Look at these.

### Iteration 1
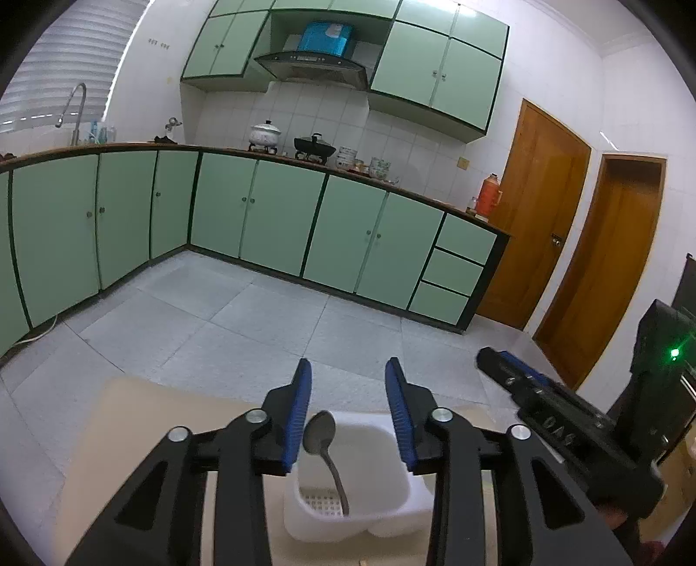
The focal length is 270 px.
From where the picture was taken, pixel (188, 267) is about 1.5 metres away.

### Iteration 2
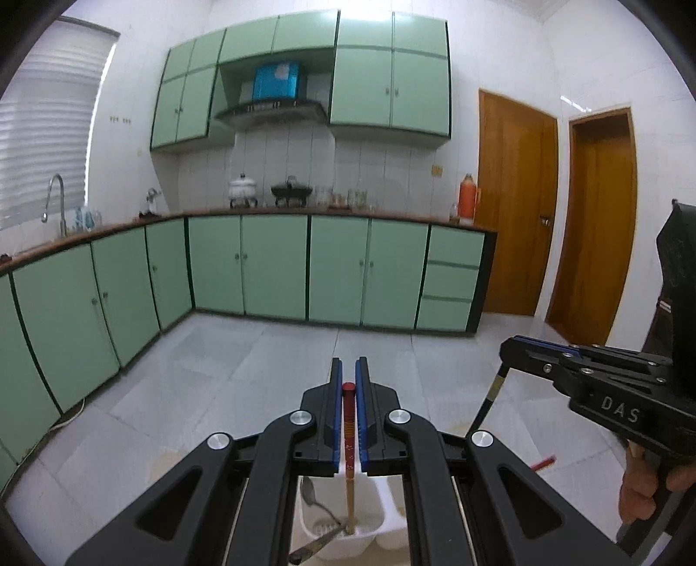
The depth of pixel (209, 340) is 1.5 metres.
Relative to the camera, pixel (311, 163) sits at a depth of 1.9 metres.
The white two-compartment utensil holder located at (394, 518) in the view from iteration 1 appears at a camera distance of 0.1 metres.
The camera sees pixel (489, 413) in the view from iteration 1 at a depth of 1.1 metres.
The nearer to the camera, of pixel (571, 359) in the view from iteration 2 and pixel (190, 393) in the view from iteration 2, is pixel (571, 359) in the view from iteration 2.
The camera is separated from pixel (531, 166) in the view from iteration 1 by 1.6 metres.
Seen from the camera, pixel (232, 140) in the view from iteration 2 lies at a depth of 1.8 metres.
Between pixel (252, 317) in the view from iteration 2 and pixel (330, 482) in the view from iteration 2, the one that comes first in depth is pixel (330, 482) in the view from iteration 2.
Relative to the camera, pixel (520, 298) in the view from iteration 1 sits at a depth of 2.1 metres.
